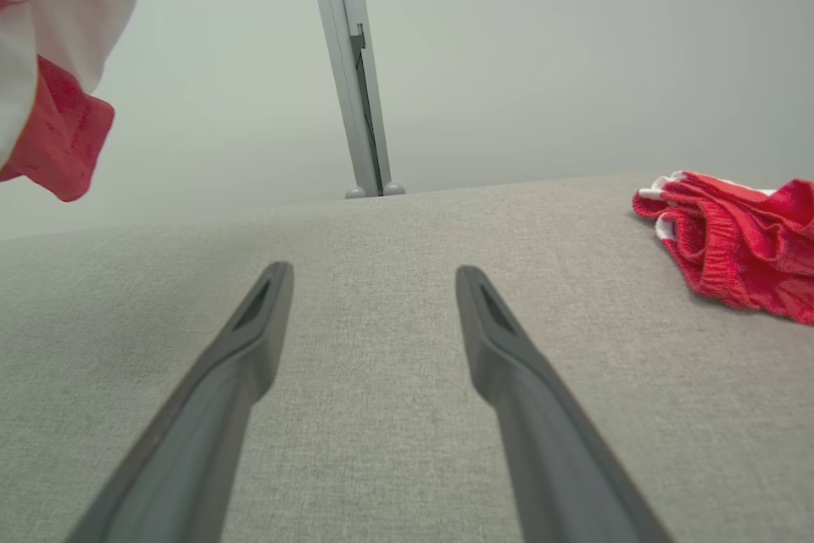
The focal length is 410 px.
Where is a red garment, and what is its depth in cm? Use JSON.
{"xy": [794, 253], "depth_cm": 21.1}
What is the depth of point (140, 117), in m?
0.708
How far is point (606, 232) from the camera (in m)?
0.320
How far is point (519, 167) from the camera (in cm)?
69.0
